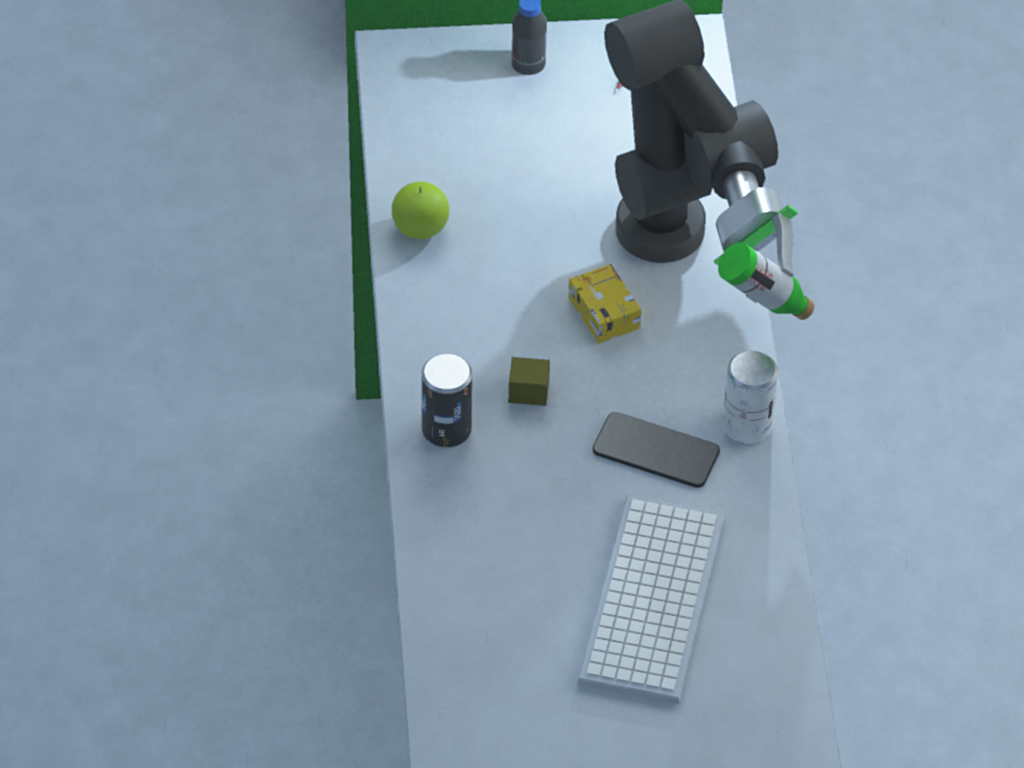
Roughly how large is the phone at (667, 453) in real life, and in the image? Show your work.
True size ~ 15.6 cm
Edges: (600, 432), (712, 467)
Size in the image = sqrt((712 - 600)**2 + (467 - 432)**2) = 117 px
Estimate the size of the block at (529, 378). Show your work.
True size ~ 6.1 cm
Edges: (527, 404), (531, 358)
Size in the image = sqrt((531 - 527)**2 + (404 - 358)**2) = 46 px
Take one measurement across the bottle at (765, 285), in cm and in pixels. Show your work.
True size ~ 5.2 cm
Edges: (756, 300), (778, 267)
Size in the image = sqrt((778 - 756)**2 + (300 - 267)**2) = 40 px
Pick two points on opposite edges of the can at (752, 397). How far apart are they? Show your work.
True size ~ 6.5 cm
Edges: (725, 395), (774, 399)
Size in the image = sqrt((774 - 725)**2 + (399 - 395)**2) = 49 px
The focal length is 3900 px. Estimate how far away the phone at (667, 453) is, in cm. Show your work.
Depth = focal length * true size / size in the image = 3900 * 15.6 / 117 = 520.0 cm
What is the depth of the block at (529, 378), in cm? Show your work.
Depth = focal length * true size / size in the image = 3900 * 6.1 / 46 = 517.2 cm
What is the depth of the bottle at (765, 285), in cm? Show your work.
Depth = focal length * true size / size in the image = 3900 * 5.2 / 40 = 507.0 cm
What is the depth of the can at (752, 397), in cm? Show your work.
Depth = focal length * true size / size in the image = 3900 * 6.5 / 49 = 517.3 cm
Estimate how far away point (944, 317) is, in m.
6.51
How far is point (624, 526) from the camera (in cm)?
504.0
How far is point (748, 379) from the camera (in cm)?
505.9
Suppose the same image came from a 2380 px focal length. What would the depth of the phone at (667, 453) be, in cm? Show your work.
Depth = focal length * true size / size in the image = 2380 * 15.6 / 117 = 317.3 cm
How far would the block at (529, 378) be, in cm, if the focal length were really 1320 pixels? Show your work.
Depth = focal length * true size / size in the image = 1320 * 6.1 / 46 = 175.0 cm
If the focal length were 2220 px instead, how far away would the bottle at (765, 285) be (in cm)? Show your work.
Depth = focal length * true size / size in the image = 2220 * 5.2 / 40 = 288.6 cm
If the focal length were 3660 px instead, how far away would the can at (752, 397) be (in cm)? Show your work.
Depth = focal length * true size / size in the image = 3660 * 6.5 / 49 = 485.5 cm
